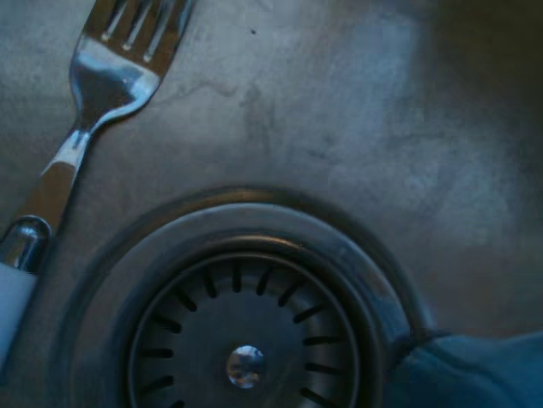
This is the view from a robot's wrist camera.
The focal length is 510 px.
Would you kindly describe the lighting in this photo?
Dim, with a cool bluish tint.
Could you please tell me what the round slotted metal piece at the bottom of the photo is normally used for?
Catching food scraps while water drains.
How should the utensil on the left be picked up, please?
Please grip it by its handle, keeping clear of the pointed tines.
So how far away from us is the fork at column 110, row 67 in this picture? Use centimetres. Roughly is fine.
Looking through the camera, the fork at column 110, row 67 is about 19 cm away.
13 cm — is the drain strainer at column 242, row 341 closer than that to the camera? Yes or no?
No
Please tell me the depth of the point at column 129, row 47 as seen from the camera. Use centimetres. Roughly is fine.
The camera sees the point at column 129, row 47 at a depth of 19 cm.
